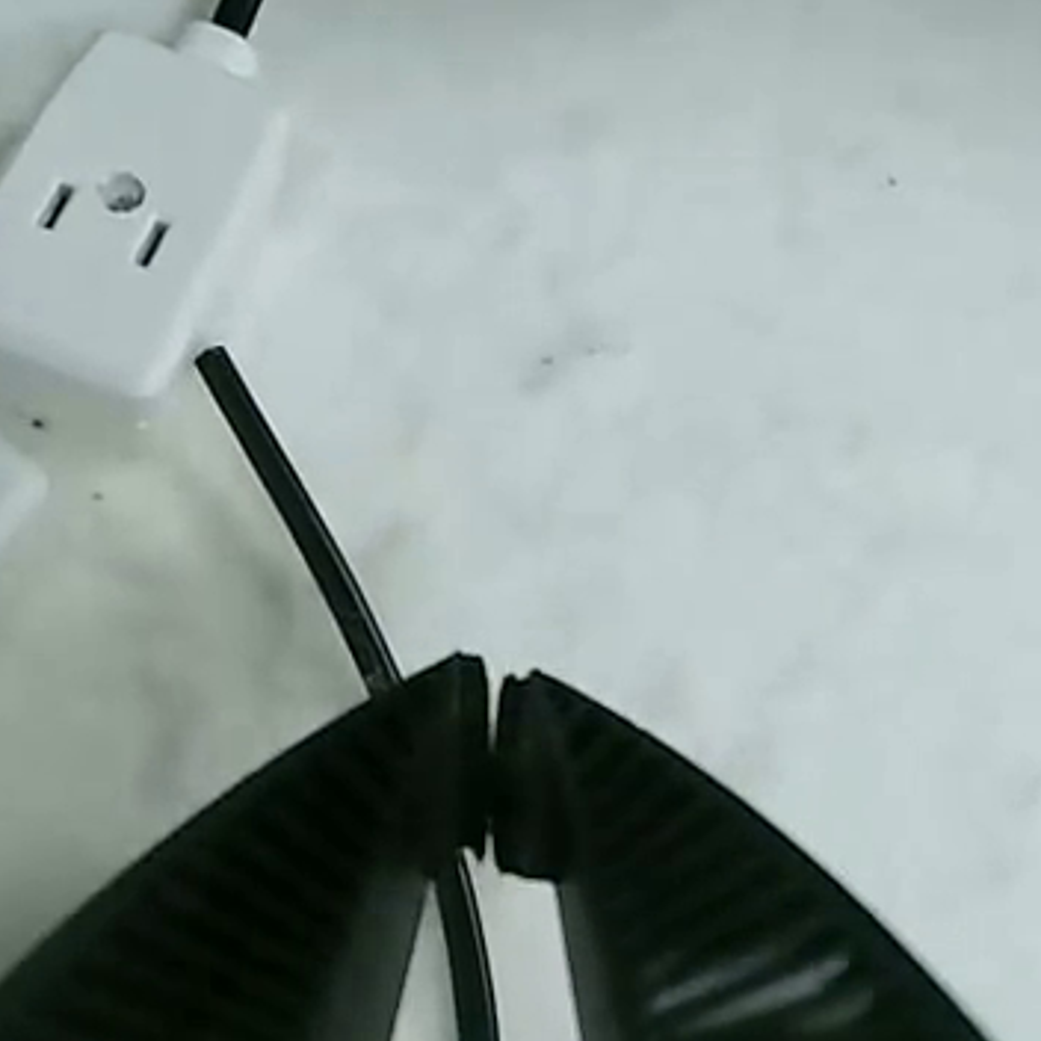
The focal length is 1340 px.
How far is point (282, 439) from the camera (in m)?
0.186
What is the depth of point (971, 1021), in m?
0.089
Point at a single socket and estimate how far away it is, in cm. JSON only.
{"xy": [110, 229], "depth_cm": 17.0}
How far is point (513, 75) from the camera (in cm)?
21.6
